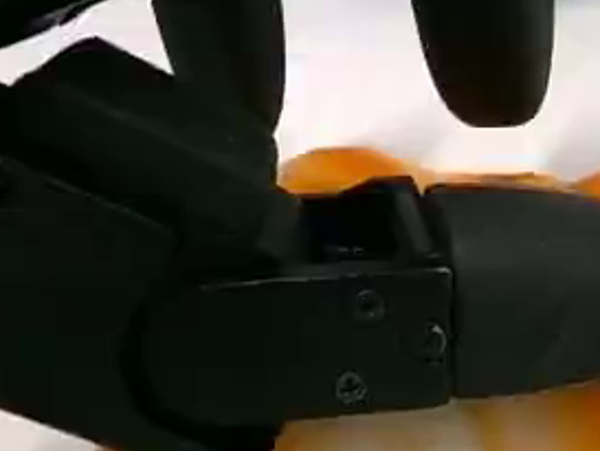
Length of the straight line joining the spot at <337, 53> and the spot at <427, 135>? (Unit: centimeters) Round it.
=> 8 centimeters
Work out how far the spot at <269, 295> is from the spot at <453, 168>. (Unit: centimeters) Round it.
=> 13 centimeters
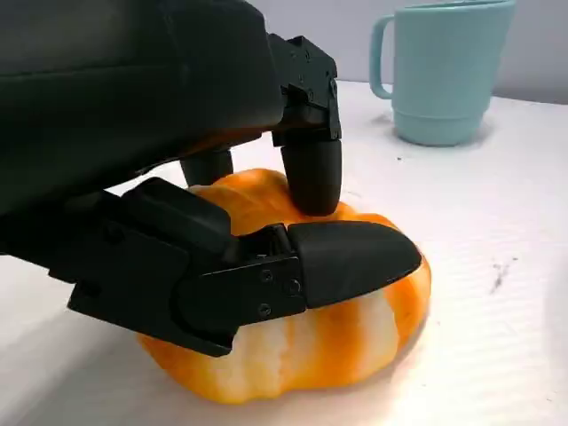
Length of the straight line joining the spot at <42, 315> and the spot at <438, 240>? (Unit: centimeters) Round it.
=> 19 centimeters
Work out how far the spot at <130, 336> is from the spot at <351, 36>. (Unit: centimeters) Round it.
=> 46 centimeters
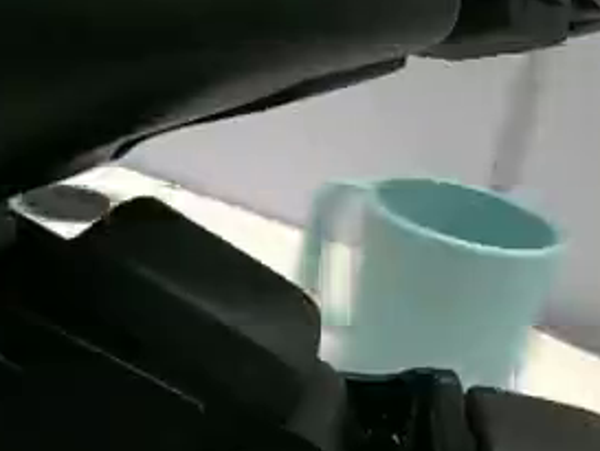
Length of the straight line joining the spot at <308, 126> and the spot at <471, 108>? (Unit: centimeters) Round it.
=> 10 centimeters
Work out how far the spot at <510, 337> is from the spot at <568, 177>. (Unit: centimeters) Round it.
=> 17 centimeters
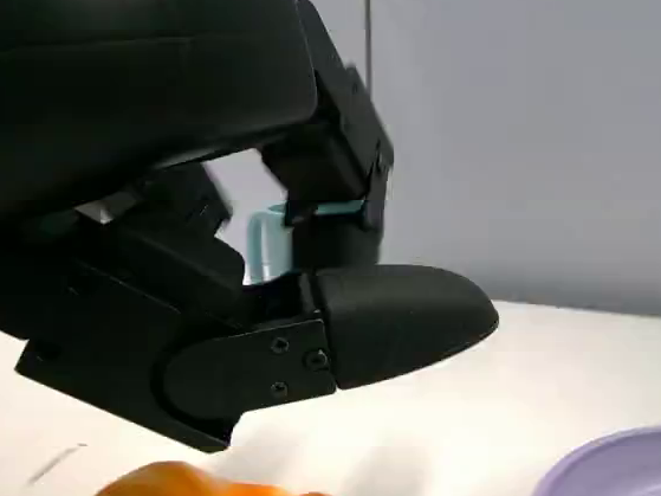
Length of the straight line joining the spot at <401, 382> and the spot at <96, 438>? (Unit: centimeters) Round it.
=> 16 centimeters
Work out how far the spot at <360, 458> is from the spot at <18, 397>. (Unit: centimeters) Round it.
=> 21 centimeters
